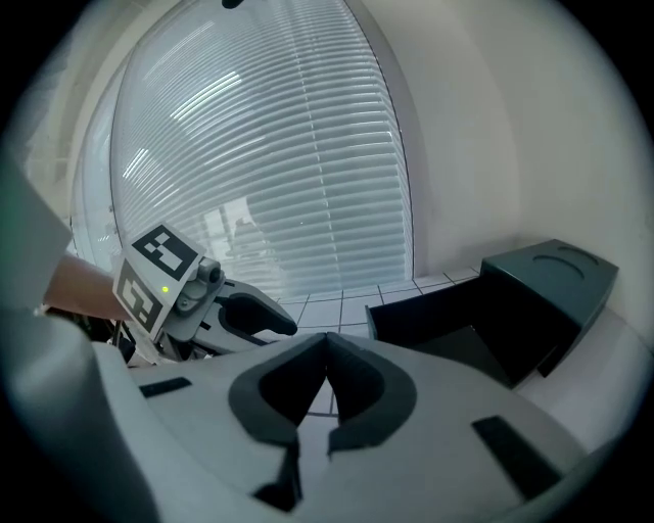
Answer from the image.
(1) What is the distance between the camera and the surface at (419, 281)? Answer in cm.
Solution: The surface at (419, 281) sits about 25.9 centimetres away.
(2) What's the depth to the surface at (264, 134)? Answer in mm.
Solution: Roughly 251 millimetres from the viewpoint.
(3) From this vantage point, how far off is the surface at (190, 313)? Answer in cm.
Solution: Maybe 10.5 centimetres.
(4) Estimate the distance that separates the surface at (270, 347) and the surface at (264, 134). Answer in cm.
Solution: The distance is about 36.3 centimetres.
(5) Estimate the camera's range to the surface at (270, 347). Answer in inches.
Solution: The camera is 3.1 inches from the surface at (270, 347).
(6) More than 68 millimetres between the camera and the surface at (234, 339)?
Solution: yes
